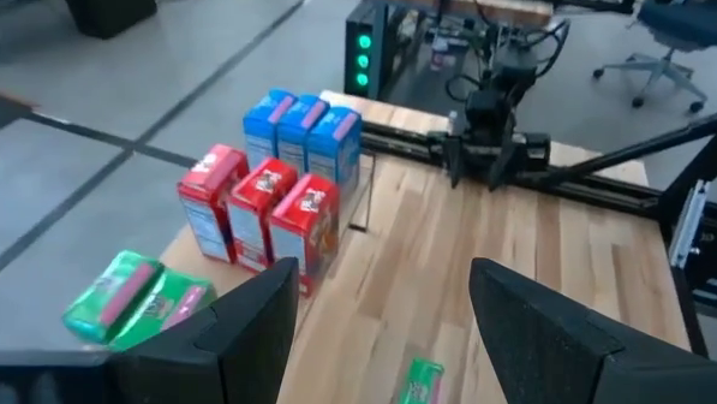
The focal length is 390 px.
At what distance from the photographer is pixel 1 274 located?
1529 mm

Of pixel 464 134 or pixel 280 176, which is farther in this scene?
pixel 464 134

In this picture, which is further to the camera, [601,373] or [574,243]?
[574,243]

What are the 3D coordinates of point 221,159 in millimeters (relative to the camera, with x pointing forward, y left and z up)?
(408, 144, 45)

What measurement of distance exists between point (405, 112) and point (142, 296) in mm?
765

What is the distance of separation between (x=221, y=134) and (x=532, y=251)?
1.940 metres

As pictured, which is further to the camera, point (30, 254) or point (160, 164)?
point (160, 164)

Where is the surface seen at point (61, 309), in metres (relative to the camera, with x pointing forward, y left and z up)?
(1.440, 1.126, -0.408)

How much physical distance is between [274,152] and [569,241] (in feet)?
1.824

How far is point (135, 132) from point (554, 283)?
7.480ft

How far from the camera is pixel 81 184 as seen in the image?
1.889m

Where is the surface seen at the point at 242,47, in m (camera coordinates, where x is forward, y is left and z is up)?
(2.966, 0.890, 1.177)

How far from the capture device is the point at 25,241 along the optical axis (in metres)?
1.643

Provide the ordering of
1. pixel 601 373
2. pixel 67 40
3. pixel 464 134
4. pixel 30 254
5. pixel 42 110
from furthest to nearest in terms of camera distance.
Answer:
1. pixel 67 40
2. pixel 42 110
3. pixel 30 254
4. pixel 464 134
5. pixel 601 373

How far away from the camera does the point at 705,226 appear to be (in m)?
0.734

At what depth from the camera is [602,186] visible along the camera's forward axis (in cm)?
79.3

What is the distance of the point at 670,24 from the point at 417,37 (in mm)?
1608

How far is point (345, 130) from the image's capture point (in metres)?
0.455

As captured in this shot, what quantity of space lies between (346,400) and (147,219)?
159.0 cm

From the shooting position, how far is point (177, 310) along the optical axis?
0.293 m

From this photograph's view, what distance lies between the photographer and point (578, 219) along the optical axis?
0.749m

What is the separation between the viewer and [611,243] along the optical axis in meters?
0.711

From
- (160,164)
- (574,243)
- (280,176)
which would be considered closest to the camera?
(280,176)
